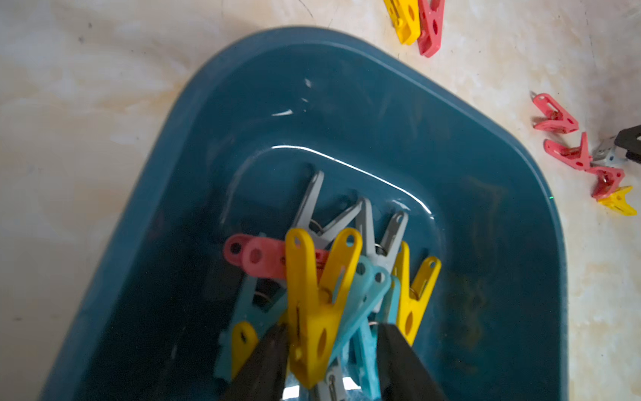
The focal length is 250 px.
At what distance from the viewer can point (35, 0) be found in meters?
0.11

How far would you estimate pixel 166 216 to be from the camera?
6.5 cm

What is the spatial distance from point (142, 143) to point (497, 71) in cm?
27.0

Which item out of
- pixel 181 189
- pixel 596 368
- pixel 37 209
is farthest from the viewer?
pixel 596 368

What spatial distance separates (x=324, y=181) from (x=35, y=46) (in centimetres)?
13.1

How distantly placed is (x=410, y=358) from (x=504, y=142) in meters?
0.09

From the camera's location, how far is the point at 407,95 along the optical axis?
9.5 centimetres

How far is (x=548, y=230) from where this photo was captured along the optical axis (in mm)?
114

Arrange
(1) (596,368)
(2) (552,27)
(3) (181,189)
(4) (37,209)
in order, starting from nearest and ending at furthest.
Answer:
1. (3) (181,189)
2. (4) (37,209)
3. (1) (596,368)
4. (2) (552,27)

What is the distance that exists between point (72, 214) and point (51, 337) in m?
0.04

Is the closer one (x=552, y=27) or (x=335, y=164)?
(x=335, y=164)

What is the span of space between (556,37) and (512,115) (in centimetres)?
13.8

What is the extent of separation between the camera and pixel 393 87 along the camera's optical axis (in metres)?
0.09

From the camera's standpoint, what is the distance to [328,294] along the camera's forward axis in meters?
0.10

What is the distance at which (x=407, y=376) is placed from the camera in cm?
6.7

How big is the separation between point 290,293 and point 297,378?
0.088 ft

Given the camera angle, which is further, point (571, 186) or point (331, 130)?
point (571, 186)

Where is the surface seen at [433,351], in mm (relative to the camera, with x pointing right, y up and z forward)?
(67, -83, 148)

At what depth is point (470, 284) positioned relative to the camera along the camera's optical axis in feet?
0.47

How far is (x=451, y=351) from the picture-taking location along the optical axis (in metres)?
0.14

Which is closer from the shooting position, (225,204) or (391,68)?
(391,68)

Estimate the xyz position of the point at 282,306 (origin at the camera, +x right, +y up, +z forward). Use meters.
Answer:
(-0.017, -0.044, 0.114)

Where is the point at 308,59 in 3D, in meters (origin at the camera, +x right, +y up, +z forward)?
(-0.004, 0.043, 0.082)
